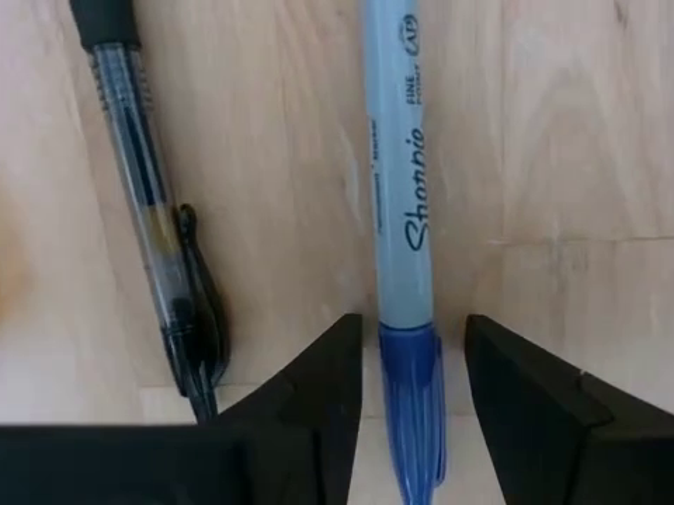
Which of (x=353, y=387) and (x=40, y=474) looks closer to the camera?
(x=40, y=474)

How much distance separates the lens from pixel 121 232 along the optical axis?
0.333 feet

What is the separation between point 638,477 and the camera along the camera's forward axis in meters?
0.04

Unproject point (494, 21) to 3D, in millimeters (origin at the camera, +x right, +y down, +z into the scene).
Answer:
(29, -42, 81)

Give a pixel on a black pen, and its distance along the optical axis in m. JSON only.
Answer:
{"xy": [149, 184], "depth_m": 0.093}

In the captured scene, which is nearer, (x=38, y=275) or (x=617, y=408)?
(x=617, y=408)

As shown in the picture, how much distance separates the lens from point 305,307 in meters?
0.10

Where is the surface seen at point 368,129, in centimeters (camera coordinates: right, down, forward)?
(0.6, -2.4, 8.8)

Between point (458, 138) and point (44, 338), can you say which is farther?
point (44, 338)

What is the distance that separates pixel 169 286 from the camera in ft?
0.32

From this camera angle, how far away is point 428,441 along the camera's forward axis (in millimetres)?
98

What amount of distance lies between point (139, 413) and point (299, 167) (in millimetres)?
75

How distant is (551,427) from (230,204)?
7.1cm

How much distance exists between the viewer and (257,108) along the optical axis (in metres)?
0.09

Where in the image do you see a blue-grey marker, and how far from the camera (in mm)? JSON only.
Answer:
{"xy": [402, 184], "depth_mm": 83}

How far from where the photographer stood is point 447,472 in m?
0.11

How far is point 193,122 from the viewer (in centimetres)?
9.2

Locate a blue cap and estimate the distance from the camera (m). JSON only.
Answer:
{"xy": [412, 408], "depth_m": 0.095}

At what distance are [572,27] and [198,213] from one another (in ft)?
0.27

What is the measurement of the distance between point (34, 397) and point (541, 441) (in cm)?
11.9
